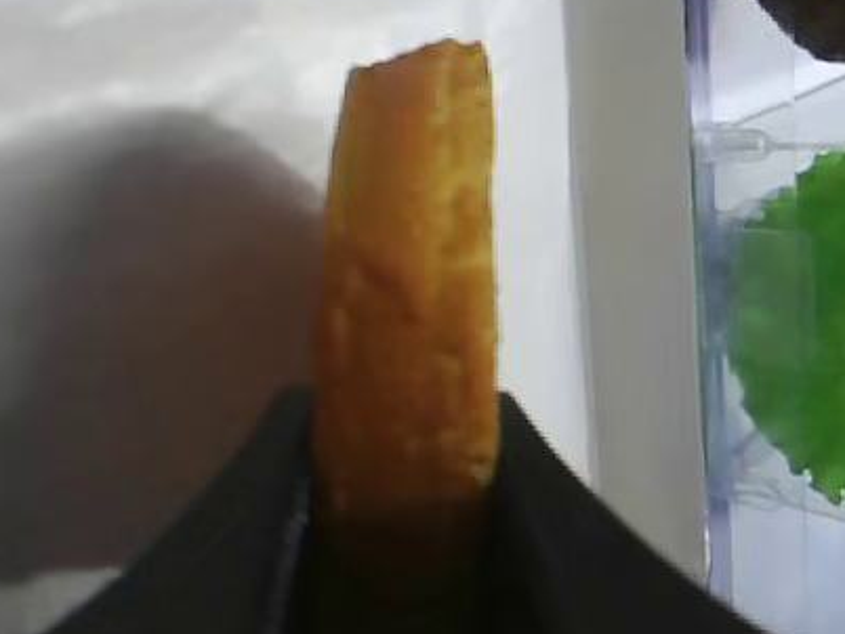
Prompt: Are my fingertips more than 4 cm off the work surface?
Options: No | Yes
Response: Yes

